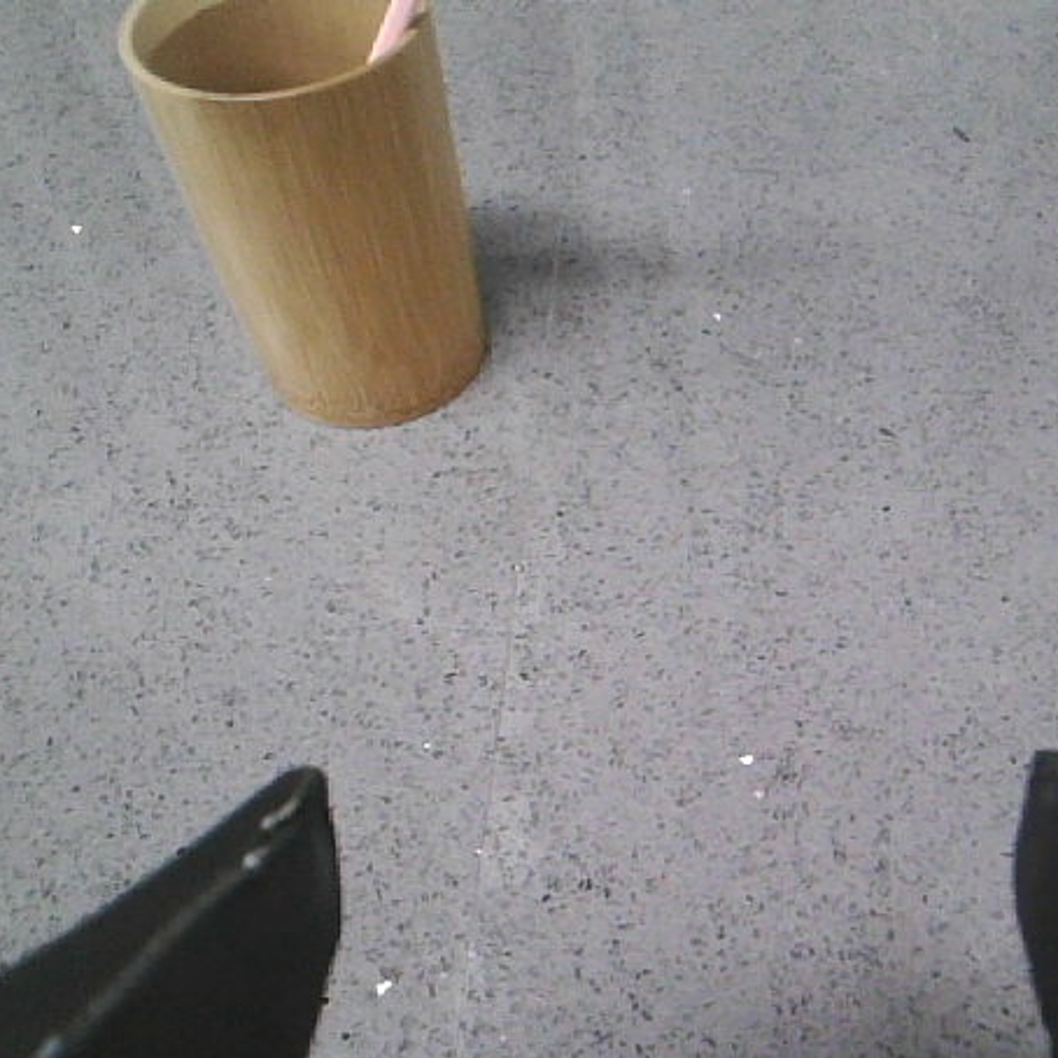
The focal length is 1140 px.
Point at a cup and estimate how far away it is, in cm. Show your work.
Pixel: (306, 150)
Edges: (196, 224), (460, 177)
Size in pixels = √((460 − 196)² + (224 − 177)²) = 268 px
True size ≈ 7.7 cm
Distance = focal length × true size / size in pixels = 1140 × 7.7 / 268 = 32.8 cm
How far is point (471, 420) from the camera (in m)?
0.401
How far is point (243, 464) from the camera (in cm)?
38.9
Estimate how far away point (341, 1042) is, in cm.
28.4
